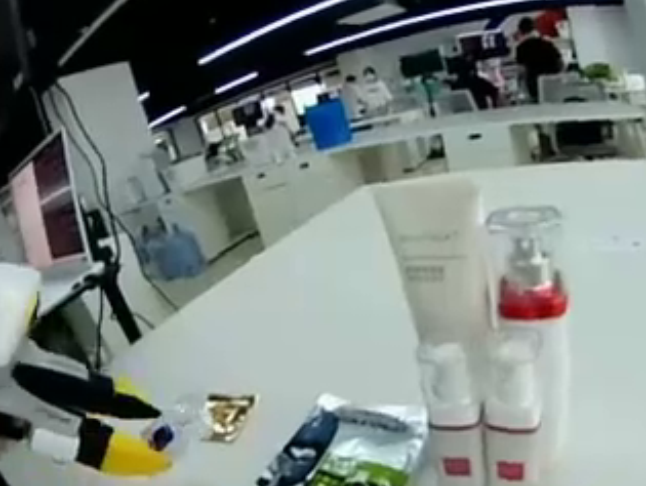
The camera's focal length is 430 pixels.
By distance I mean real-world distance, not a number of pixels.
Operator: What's the distance between the spot at (245, 284) and the spot at (347, 27)?
Robot: 570.2 centimeters.
Operator: Between the spot at (325, 433) and the spot at (448, 351), what's closest to the camera?
Robot: The spot at (448, 351).
Operator: What is the depth value of the spot at (220, 130)?
Robot: 566.2 centimeters.
Operator: Tell me how far it is between the spot at (220, 130) and the spot at (144, 175).
Robot: 181.5 centimeters.
Operator: Estimate the camera's range to the spot at (245, 284).
Robot: 74.7 centimeters.
Operator: Are the camera and the spot at (39, 380) more than 50 centimeters apart?
Robot: No.
